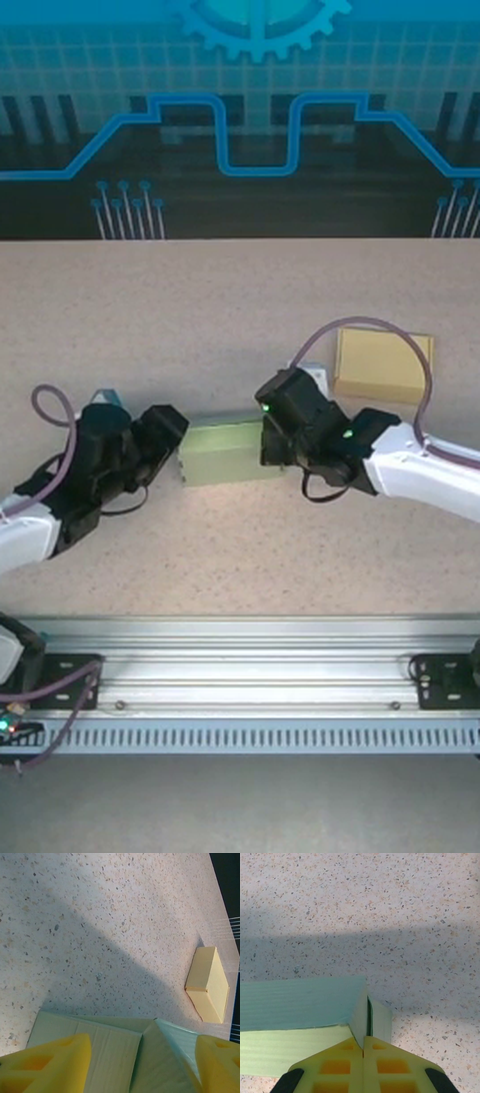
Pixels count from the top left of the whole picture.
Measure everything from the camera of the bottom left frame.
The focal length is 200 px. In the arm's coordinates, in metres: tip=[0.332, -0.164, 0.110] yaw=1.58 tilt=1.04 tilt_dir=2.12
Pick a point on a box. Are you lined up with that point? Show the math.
Box: at (105, 1045)
Going straight down, the gripper lands at: (43, 1017)
Offset right in the image ≈ 0.009 m
Offset up in the image ≈ -0.011 m
Image right, in the arm's axes = (cos(yaw), sin(yaw)) = (cos(1.58), sin(1.58)) = (-0.009, 1.000)
Image up, in the arm's axes = (-sin(yaw), cos(yaw)) = (-1.000, -0.009)
Move = offset right * image right + offset up * image up = 0.009 * (-0.009, 1.000) + (-0.011) * (-1.000, -0.009) = (0.011, 0.009) m
Target = tip + move = (0.332, -0.164) + (0.011, 0.009) = (0.343, -0.155) m
Length of the move = sqrt(0.011^2 + 0.009^2) = 0.014 m
Lined up (within 0.02 m)? 0.014 < 0.02, so yes
